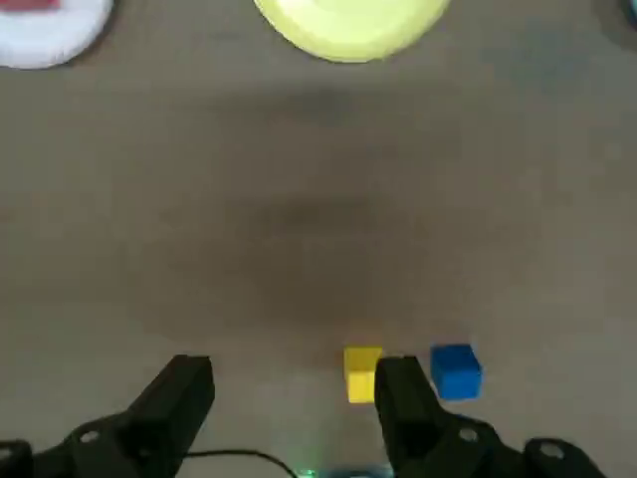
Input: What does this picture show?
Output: It shows a robot gripper's view of a brownish-grey surface with small coloured blocks close by and round dishes at the far edge.
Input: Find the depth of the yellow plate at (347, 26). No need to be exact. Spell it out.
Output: Three hundred thirty-two millimetres
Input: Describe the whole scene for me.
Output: A black two-fingered gripper reaches in from the bottom of the view over a plain brownish-grey surface, with a yellow block and a blue block near its right finger. At the top edge, a yellow round dish and a white round dish holding something red are partly in view. A thin dark cable and a small green glow show at the bottom between the fingers.
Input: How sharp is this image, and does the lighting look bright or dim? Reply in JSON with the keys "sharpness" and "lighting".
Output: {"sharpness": "somewhat soft", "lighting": "fairly dim"}
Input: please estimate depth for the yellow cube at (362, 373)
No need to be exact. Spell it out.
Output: Four hundred sixty-four millimetres
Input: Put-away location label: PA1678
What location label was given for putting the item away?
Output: PA1678
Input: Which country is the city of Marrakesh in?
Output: Morocco
